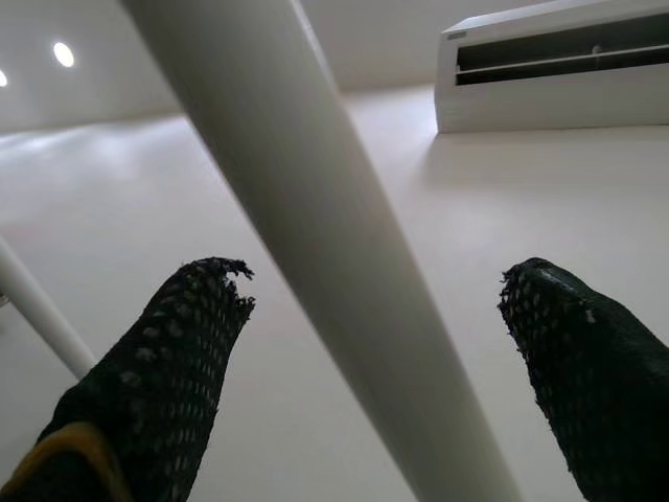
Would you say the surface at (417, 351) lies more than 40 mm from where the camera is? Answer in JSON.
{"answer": true}
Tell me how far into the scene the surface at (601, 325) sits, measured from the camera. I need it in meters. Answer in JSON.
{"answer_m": 0.070}
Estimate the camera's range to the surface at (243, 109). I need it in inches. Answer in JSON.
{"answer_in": 2.2}
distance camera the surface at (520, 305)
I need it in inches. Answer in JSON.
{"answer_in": 3.5}
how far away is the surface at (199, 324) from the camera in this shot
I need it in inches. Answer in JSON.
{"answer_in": 3.0}
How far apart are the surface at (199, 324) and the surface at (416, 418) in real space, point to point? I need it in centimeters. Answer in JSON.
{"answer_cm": 4.7}
